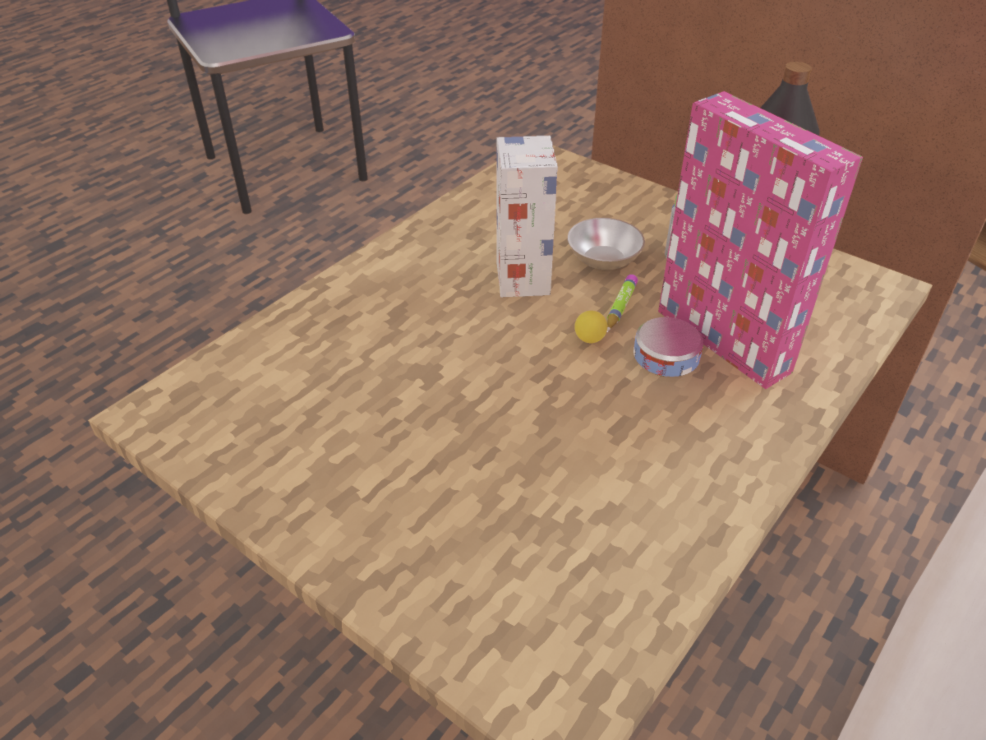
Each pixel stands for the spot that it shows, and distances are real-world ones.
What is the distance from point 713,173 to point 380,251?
20.48 inches

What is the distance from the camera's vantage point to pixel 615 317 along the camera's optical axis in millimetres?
1137

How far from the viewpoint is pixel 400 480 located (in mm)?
949

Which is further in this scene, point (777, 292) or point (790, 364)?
point (790, 364)

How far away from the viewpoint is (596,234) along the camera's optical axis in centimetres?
127.9

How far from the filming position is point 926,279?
1450mm

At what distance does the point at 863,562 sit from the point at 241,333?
4.062 feet

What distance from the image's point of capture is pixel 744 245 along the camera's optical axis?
986 millimetres

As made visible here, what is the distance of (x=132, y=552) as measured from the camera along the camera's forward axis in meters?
1.66

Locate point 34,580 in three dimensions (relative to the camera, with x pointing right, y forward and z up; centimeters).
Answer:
(-87.1, 161.3, -39.9)

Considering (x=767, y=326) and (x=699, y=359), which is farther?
(x=699, y=359)

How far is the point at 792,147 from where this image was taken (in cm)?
88.4

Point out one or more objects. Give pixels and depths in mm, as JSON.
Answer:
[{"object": "box", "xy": [753, 233], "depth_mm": 966}, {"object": "ball", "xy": [591, 326], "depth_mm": 1090}]

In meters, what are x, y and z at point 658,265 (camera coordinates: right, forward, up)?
(0.243, 1.247, 0.153)

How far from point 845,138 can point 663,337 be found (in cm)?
60.3

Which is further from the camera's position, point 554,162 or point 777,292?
point 554,162

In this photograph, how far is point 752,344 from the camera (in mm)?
1042

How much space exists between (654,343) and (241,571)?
0.98 meters
